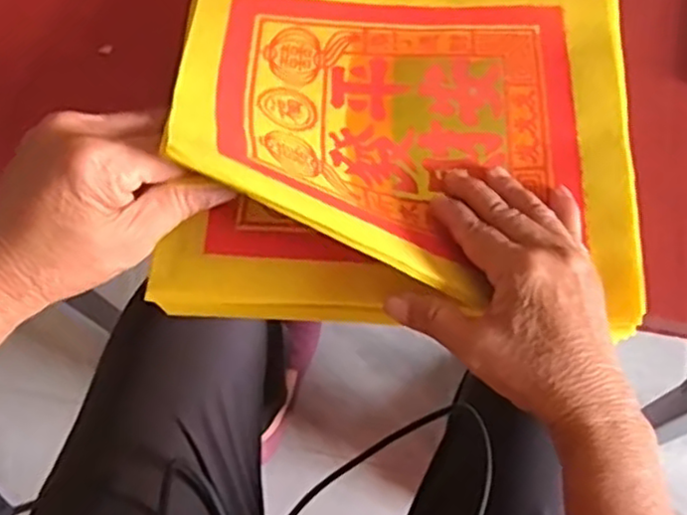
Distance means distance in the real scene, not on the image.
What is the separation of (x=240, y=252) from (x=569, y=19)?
0.247m

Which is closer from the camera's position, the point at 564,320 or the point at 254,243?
the point at 564,320

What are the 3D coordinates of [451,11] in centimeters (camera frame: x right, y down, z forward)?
(6.9, -15.7, 44.2)

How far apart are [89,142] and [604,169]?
266 mm

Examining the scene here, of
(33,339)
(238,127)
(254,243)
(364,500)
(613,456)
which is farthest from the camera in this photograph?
(33,339)

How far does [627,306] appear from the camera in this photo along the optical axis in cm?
36.2

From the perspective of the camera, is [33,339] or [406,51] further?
[33,339]

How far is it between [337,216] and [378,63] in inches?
5.42

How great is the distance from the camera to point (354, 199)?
14.51 inches

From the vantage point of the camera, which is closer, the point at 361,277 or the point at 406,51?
the point at 361,277

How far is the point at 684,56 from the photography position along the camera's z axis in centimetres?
43.8

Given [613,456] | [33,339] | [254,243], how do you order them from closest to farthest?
[613,456]
[254,243]
[33,339]

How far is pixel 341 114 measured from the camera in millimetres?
415

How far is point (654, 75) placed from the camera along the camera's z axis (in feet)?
1.429

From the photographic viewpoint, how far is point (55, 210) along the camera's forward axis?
0.296 meters

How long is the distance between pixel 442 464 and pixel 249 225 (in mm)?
207

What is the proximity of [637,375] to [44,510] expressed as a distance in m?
0.723

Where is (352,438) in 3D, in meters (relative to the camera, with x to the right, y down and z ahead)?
(0.012, 0.227, 0.886)

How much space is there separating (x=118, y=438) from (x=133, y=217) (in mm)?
191

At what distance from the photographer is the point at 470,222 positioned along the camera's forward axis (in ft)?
1.177

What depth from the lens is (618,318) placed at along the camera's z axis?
0.363 metres

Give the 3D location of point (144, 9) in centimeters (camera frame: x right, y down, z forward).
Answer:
(-13.3, -16.7, 48.5)

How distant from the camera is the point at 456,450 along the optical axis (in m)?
0.462
